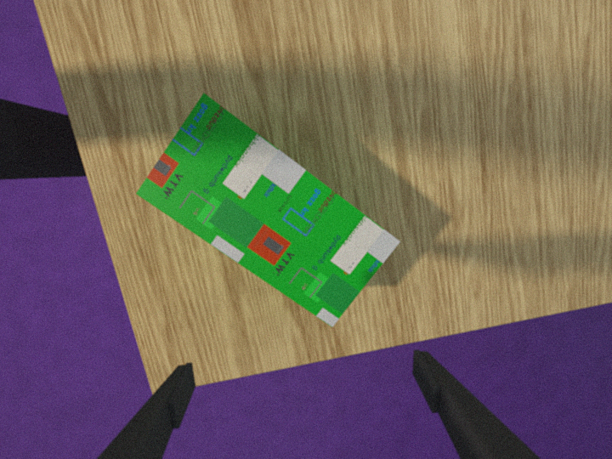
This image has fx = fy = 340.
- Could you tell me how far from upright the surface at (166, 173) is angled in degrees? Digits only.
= 90
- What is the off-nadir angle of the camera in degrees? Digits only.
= 11
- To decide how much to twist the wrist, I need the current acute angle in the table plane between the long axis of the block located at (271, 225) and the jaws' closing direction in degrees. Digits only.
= 39
